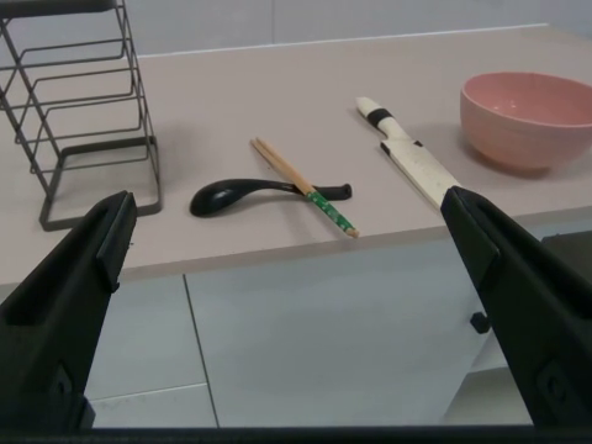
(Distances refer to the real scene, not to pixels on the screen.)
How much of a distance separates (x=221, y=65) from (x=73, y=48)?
0.300m

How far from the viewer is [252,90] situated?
0.650 meters

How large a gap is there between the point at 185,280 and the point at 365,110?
34.1 cm

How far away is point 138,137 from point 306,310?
311mm

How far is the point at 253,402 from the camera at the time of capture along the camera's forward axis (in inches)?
21.86

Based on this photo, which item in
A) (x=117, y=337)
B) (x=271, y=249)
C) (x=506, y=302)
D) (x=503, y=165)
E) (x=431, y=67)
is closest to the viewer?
(x=506, y=302)

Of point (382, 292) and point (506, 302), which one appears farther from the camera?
point (382, 292)

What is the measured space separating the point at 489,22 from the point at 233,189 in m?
0.837

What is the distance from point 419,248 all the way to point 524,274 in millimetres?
334

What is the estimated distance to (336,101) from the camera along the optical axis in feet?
2.018

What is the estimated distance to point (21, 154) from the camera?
48.3 cm

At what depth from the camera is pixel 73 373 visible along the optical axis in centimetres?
8.2

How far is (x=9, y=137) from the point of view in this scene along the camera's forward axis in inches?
20.33

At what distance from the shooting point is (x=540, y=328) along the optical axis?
87 mm

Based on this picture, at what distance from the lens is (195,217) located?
1.284 ft

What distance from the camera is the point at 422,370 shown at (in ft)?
1.963

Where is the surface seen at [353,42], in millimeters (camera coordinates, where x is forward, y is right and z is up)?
(861, 119, 377)

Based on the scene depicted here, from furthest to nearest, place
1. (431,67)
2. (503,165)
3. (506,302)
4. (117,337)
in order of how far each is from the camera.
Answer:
(431,67), (503,165), (117,337), (506,302)

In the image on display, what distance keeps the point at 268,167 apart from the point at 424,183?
0.564 feet

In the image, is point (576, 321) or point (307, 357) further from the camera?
point (307, 357)

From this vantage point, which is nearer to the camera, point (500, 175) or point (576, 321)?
point (576, 321)

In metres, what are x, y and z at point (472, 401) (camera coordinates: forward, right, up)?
(0.913, 0.389, -0.398)

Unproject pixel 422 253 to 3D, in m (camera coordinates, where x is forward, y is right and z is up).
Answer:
(0.425, 0.129, -0.033)
